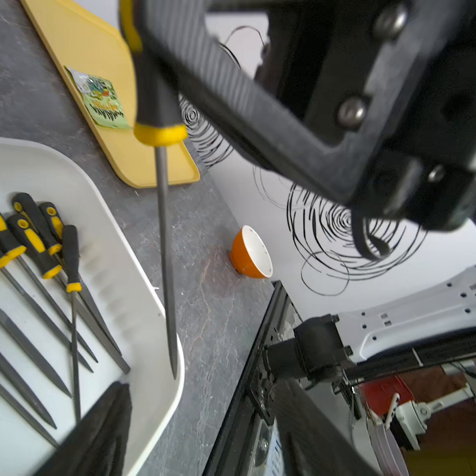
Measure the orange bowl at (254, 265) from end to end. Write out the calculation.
Real span ≈ 10.0 cm
Opposite edges: (238, 233), (260, 278)
Span in the image = √((260 - 238)² + (278 - 233)²) = 50 px
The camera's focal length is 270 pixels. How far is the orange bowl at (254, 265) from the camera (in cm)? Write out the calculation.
Depth = focal length · real span / span in the image = 270 · 10.0 / 50 = 54.0 cm
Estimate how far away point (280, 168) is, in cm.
8.5
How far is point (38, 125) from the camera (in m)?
0.328
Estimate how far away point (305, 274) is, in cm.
75.3
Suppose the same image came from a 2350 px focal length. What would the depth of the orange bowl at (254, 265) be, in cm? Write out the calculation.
Depth = focal length · real span / span in the image = 2350 · 10.0 / 50 = 470.0 cm
